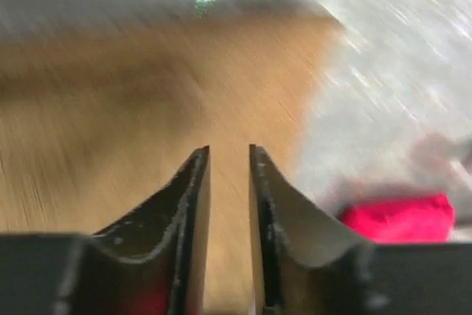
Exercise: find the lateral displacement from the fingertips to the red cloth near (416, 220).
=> Should be 0.163 metres right.
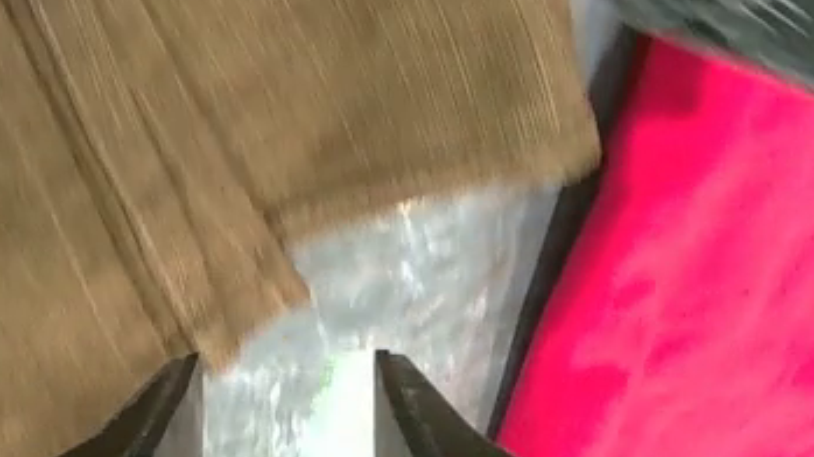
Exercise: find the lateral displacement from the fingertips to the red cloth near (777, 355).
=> Should be 0.141 metres right.
